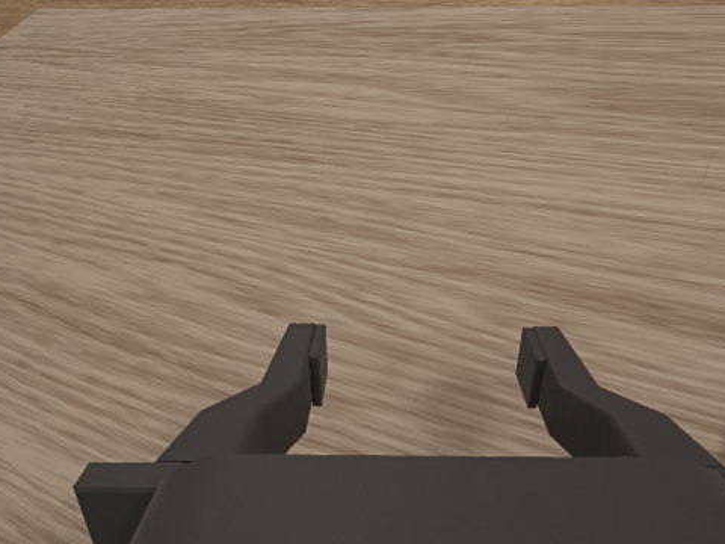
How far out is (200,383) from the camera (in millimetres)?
182

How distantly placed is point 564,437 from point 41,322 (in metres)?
0.209

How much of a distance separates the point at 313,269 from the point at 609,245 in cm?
10.8

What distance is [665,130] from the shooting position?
196mm

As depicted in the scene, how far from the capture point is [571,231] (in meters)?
0.180

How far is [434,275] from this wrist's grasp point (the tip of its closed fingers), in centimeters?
5.5

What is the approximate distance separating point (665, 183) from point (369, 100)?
0.142 meters

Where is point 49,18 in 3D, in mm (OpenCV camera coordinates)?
(-256, -207, 436)

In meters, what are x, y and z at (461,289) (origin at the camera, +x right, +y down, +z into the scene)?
(0.035, 0.006, 0.177)

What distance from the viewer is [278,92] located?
0.928 feet

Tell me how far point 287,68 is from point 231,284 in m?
0.151

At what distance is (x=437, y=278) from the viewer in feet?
0.599

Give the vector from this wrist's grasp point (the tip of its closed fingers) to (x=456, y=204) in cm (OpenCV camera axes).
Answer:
(2.2, -4.7, 6.8)

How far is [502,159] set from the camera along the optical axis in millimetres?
210

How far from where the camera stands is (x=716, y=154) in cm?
18.3

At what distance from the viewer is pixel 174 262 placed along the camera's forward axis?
223 mm

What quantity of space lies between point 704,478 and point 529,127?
17.4 cm

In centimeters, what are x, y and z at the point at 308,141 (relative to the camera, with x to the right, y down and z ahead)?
(-2.6, -6.3, 25.0)

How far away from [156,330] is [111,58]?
24.9cm

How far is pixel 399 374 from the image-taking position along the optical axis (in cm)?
16.4
